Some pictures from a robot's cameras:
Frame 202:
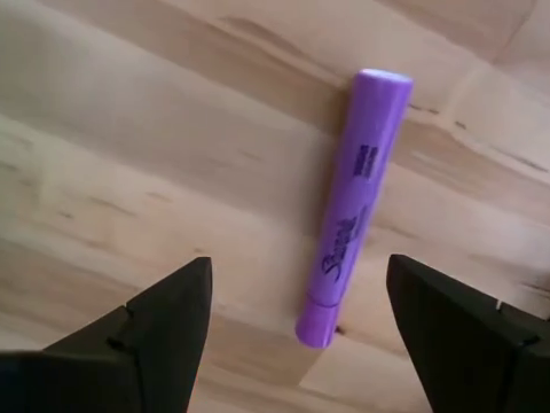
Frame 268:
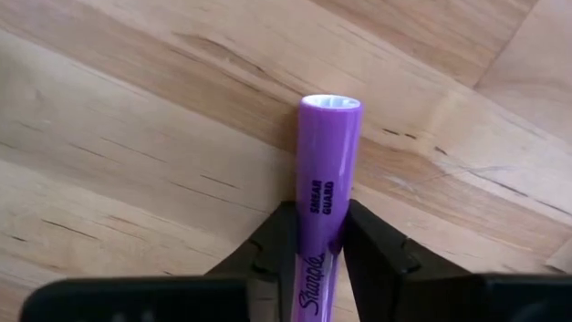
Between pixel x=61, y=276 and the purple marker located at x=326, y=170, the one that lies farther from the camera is pixel x=61, y=276.
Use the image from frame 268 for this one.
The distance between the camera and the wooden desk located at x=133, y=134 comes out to nine centimetres.
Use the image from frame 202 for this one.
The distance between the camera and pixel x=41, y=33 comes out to twelve centimetres.
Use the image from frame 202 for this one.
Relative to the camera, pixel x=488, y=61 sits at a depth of thirteen centimetres.
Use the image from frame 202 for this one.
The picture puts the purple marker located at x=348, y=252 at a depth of fourteen centimetres.
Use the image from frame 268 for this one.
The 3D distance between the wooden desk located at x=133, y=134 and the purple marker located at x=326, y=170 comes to six centimetres.
